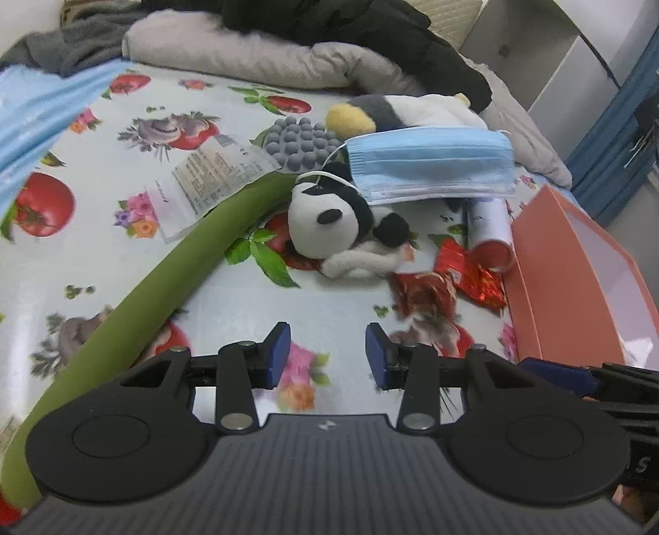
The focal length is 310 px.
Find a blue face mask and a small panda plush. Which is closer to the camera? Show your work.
Blue face mask: at (422, 162), depth ≈ 27.0 cm
Small panda plush: at (333, 223), depth ≈ 23.0 cm
Depths: 23.0 < 27.0
Closer: small panda plush
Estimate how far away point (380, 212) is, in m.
0.273
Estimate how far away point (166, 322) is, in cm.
18.9
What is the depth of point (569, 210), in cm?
33.0
